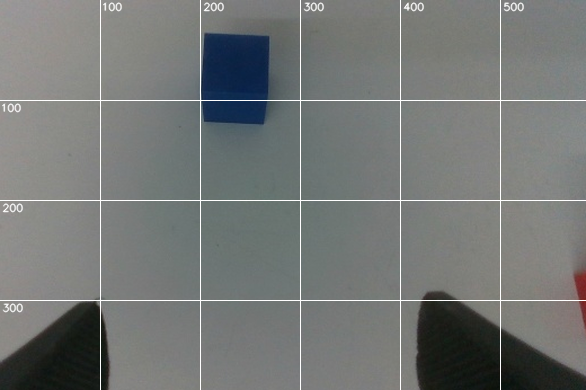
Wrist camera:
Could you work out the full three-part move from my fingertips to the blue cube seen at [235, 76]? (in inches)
0.4 in to the left / 1.0 in up / 11.0 in forward
